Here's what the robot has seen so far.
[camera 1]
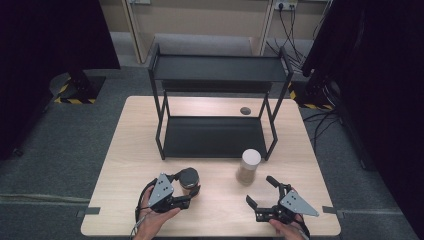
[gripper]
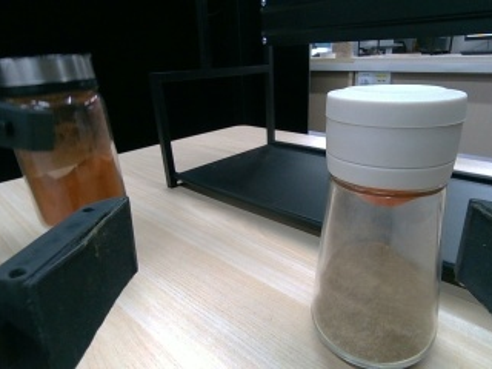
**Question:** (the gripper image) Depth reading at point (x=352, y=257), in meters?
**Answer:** 0.159 m

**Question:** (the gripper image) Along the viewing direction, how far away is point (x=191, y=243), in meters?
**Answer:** 0.296 m

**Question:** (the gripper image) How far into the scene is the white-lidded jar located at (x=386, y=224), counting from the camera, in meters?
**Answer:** 0.149 m

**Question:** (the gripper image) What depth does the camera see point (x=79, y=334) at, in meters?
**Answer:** 0.070 m

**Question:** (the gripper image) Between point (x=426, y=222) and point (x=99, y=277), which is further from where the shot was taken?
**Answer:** point (x=426, y=222)

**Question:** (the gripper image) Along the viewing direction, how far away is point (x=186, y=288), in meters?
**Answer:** 0.241 m

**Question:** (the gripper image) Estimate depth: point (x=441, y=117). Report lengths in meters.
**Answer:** 0.127 m

